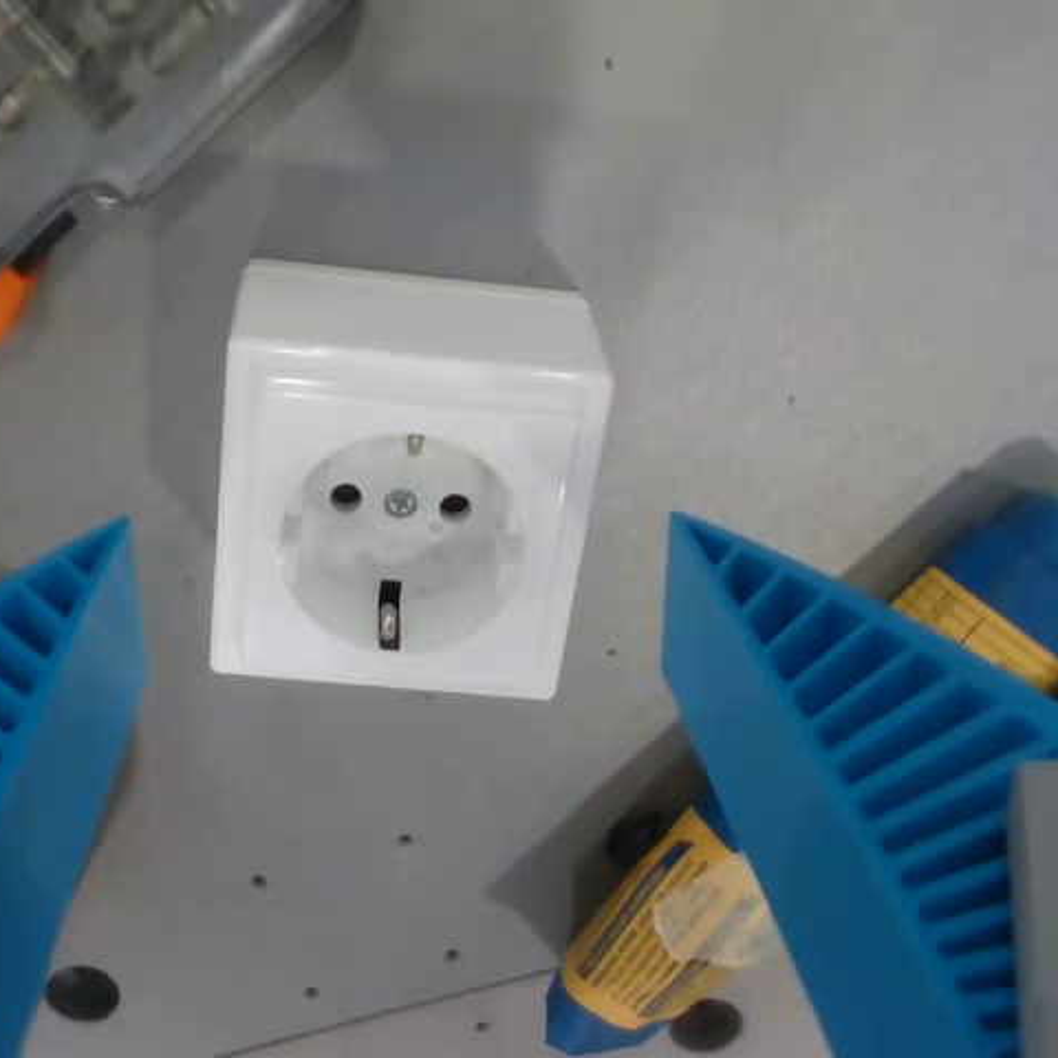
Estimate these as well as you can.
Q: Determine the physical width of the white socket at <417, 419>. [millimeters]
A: ~60 millimeters
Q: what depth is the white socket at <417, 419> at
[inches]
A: ~8.2 inches
